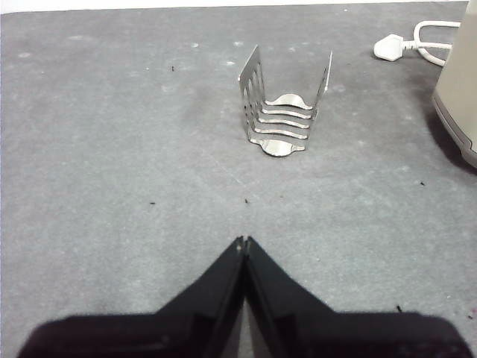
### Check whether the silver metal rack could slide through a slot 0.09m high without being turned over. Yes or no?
Yes

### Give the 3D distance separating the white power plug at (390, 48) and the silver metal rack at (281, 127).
0.239m

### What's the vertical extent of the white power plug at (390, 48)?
0.024m

